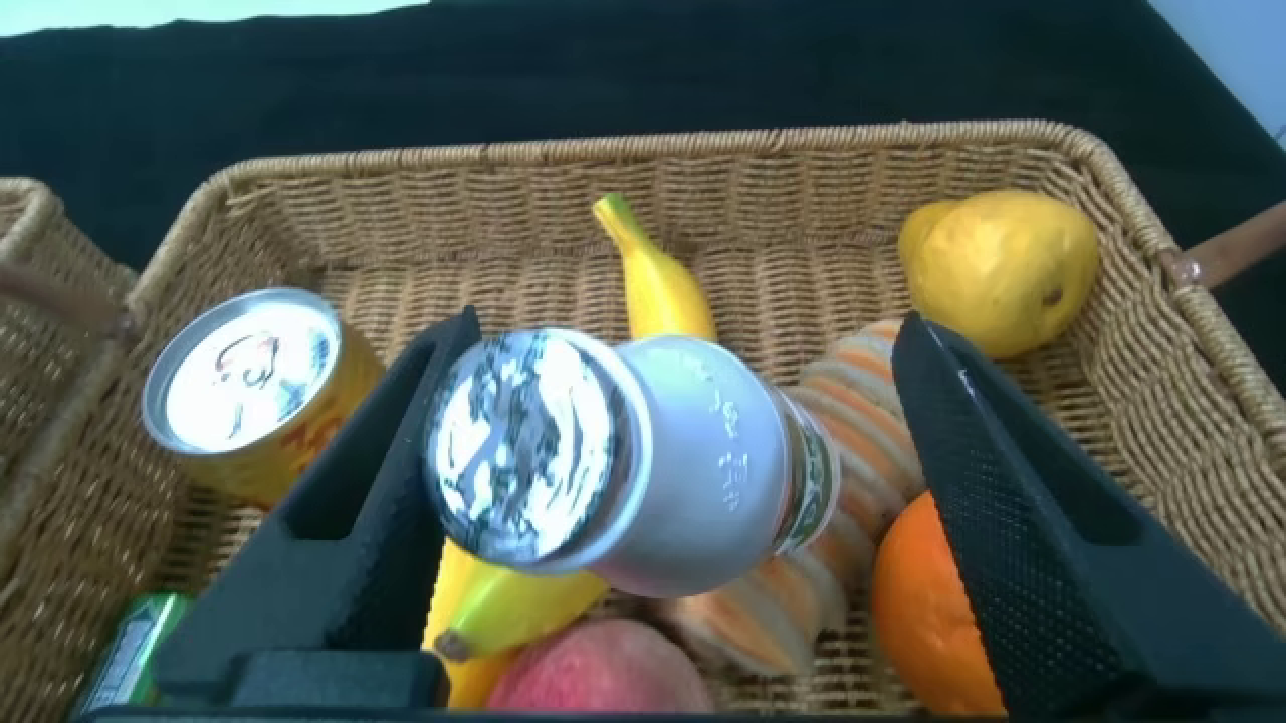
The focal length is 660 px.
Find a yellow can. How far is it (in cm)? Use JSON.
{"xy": [266, 372], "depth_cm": 19.4}
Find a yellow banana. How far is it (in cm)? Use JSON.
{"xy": [668, 308], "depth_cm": 26.6}
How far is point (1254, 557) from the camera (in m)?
0.201
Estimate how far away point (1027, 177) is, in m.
0.299
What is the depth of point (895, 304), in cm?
31.3
